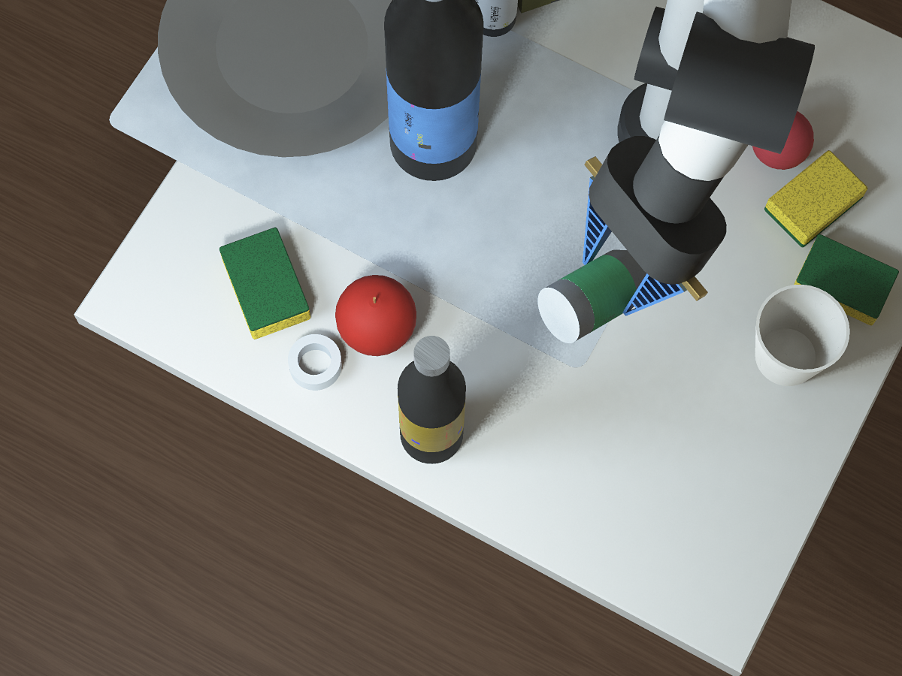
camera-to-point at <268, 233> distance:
1.69 m
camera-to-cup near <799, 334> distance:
1.69 m
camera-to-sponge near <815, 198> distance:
1.72 m
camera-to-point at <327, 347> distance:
1.67 m
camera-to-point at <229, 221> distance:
1.73 m
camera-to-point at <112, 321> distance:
1.69 m
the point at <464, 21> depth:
1.51 m
